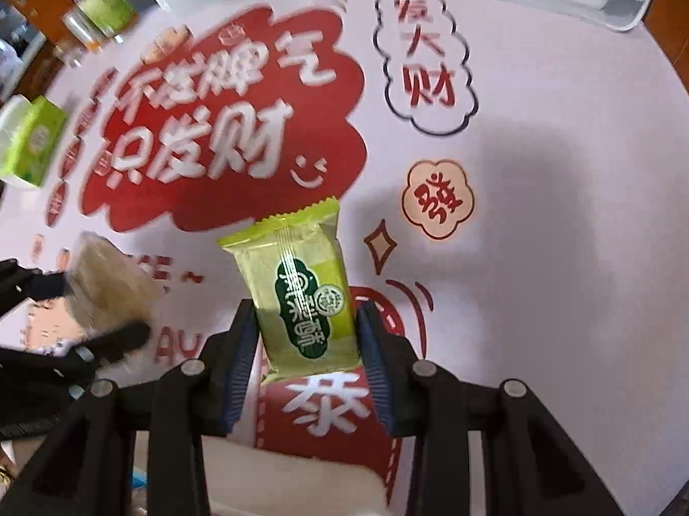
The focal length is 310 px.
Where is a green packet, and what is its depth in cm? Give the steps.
Location: (287, 257)
Edges: (276, 215), (326, 372)
Span in the image = sqrt((326 - 276)**2 + (372 - 215)**2) = 165 px
True span ~ 5.9 cm
Distance from the camera = focal length * true span / span in the image = 310 * 5.9 / 165 = 11.1 cm
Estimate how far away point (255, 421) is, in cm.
18.0
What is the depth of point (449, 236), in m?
0.184
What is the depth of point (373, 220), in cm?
20.2
